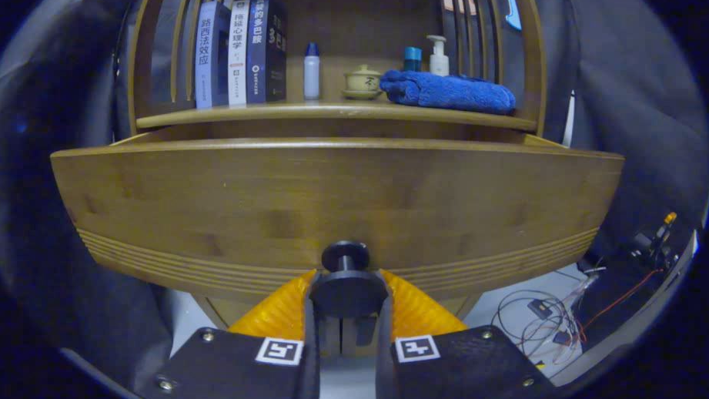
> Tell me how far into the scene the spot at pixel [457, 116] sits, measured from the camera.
approximately 26.1 cm
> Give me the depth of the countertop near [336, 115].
approximately 24.1 cm
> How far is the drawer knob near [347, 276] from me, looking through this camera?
approximately 11.5 cm
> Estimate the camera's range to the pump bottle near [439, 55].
approximately 44.4 cm
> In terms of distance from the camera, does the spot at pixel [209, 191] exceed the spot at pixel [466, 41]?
no
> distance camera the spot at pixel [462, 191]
approximately 13.5 cm
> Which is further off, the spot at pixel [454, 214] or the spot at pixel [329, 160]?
the spot at pixel [454, 214]
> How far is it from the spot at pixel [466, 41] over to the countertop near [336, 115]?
approximately 40.1 cm
